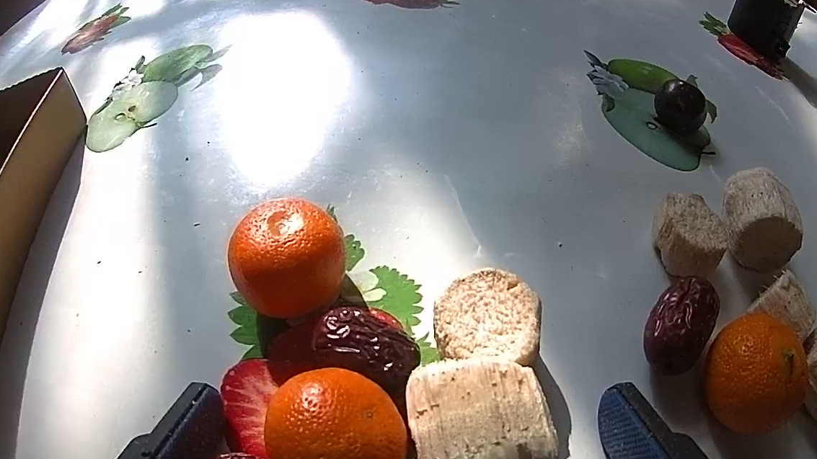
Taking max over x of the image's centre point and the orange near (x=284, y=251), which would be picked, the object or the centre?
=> The centre.
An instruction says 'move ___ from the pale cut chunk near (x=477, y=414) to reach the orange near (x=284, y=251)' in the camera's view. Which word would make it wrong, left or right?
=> Right.
